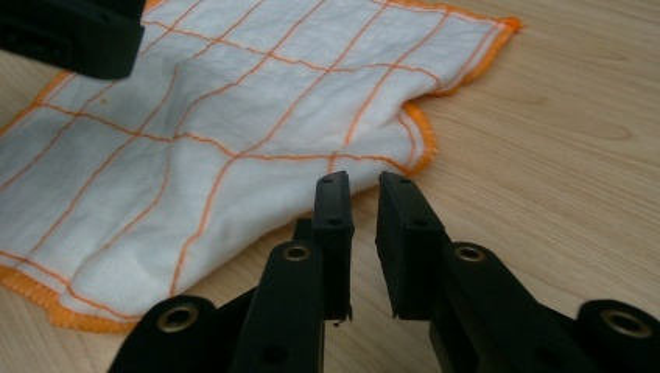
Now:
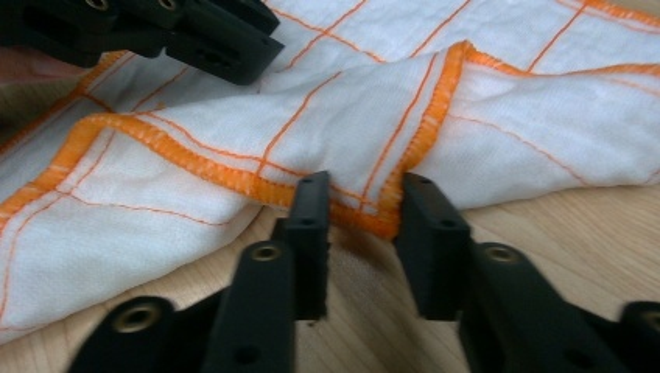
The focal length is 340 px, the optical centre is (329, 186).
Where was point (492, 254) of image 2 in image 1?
on the gripper
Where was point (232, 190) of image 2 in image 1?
moved
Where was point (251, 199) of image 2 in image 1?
moved
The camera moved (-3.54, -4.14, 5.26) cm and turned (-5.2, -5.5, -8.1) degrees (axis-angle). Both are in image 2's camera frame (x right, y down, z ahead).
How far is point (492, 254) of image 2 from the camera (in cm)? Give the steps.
Match in image 1: it moves with the camera, so can't triangulate
Depth ~ 6.7 cm
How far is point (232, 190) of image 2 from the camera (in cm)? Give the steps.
Match in image 1: it moved, so can't triangulate
Depth ~ 10.6 cm
